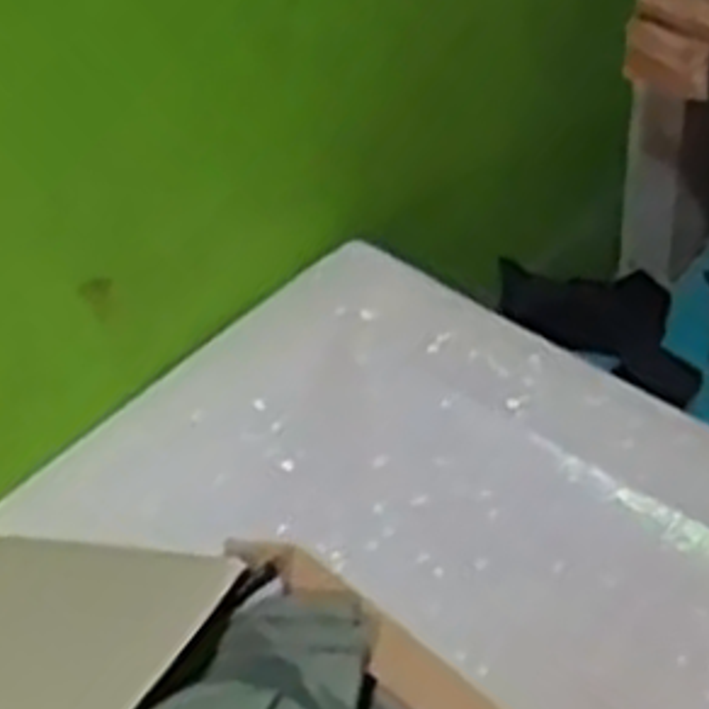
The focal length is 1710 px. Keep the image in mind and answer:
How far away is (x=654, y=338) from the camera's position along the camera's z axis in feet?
3.25

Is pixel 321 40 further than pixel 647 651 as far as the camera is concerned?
Yes

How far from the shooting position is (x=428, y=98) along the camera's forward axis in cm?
95.9

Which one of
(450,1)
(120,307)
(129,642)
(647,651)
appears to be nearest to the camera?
(129,642)

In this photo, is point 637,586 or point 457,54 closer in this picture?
point 637,586

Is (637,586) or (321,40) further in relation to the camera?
(321,40)

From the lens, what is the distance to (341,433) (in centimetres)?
78.2

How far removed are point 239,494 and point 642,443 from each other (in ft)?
0.58

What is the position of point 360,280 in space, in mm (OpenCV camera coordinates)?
(3, -36, 845)

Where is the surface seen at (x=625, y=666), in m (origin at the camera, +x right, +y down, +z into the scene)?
(0.110, 0.127, 0.690)

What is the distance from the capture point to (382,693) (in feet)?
1.91

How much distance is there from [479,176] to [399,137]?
0.06 meters

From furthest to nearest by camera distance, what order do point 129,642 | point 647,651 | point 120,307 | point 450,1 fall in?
point 450,1
point 120,307
point 647,651
point 129,642

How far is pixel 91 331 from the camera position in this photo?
76.1 centimetres

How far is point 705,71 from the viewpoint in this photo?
852 mm

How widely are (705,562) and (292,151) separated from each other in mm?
301

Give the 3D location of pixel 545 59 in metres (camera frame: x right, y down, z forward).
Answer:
(0.111, -0.171, 0.988)

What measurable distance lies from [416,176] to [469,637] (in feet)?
1.12

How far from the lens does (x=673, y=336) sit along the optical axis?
0.99 meters

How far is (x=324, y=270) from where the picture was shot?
2.797 ft

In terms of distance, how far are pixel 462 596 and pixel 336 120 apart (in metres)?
0.29

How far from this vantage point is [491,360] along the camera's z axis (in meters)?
0.80

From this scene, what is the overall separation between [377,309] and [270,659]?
0.27 metres
